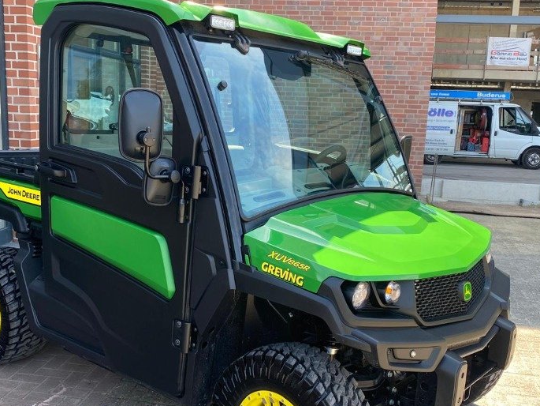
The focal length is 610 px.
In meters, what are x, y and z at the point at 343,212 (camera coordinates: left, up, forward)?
(-0.35, -0.05, 2.94)

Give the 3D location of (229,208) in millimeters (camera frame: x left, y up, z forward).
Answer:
(180, -27, 2680)

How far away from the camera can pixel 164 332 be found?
2.91 metres

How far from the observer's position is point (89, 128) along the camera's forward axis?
323 cm

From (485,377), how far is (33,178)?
2.83 metres

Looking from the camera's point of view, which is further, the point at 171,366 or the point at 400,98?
the point at 400,98

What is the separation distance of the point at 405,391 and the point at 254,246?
39.3 inches

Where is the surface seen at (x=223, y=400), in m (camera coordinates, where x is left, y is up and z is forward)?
(0.22, -0.91, 2.78)

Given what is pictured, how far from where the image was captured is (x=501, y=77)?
25177 mm

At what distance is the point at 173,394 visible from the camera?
293cm

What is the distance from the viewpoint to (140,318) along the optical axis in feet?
9.89

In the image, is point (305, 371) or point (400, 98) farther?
point (400, 98)

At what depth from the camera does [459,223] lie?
11.0 ft

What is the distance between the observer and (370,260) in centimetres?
253

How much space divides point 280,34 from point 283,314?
1407 millimetres

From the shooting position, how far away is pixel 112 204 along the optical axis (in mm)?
3070

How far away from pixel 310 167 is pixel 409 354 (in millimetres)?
1070

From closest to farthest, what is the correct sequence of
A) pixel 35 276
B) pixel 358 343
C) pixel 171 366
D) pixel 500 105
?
pixel 358 343, pixel 171 366, pixel 35 276, pixel 500 105

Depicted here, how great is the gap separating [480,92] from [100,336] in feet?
72.3

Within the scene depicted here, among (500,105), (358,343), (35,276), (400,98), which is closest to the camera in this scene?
(358,343)

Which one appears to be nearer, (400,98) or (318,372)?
(318,372)

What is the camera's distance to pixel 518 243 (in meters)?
9.22

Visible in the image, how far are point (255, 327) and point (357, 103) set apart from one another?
1.43m
